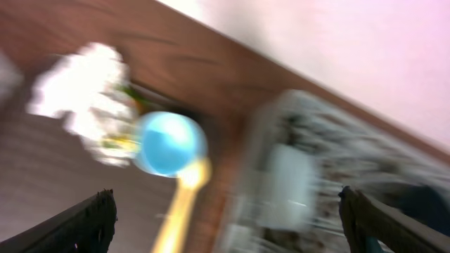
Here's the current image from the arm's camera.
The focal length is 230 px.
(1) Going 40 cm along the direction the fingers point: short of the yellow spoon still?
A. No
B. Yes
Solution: A
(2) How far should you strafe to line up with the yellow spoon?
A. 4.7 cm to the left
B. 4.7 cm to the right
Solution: A
